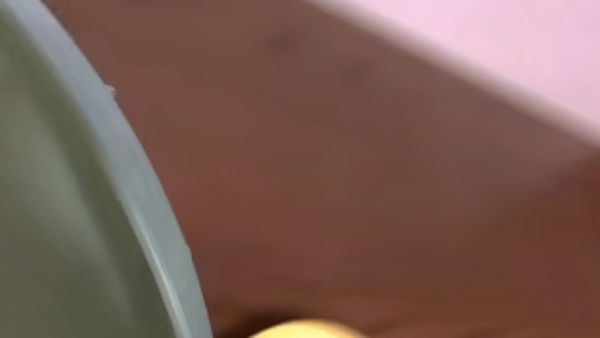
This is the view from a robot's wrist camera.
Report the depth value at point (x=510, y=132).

26.9 inches.

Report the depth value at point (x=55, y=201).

4.2 inches.

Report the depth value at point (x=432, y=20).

25.7 inches.

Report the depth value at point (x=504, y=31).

26.8 inches.

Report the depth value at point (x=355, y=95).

21.4 inches.

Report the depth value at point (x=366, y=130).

20.9 inches.

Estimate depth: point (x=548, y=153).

28.1 inches.

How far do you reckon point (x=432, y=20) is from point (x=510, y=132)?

5.5 inches.

